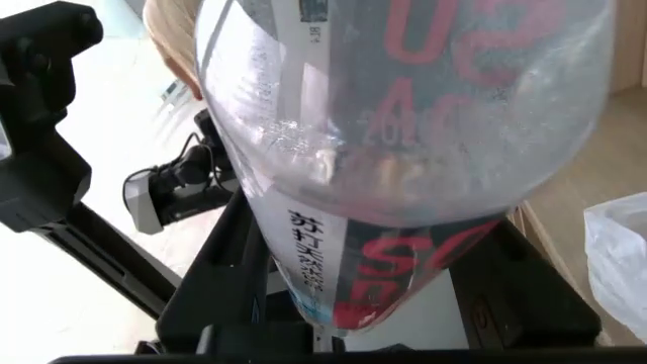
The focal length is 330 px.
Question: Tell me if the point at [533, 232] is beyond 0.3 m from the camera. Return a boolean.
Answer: True

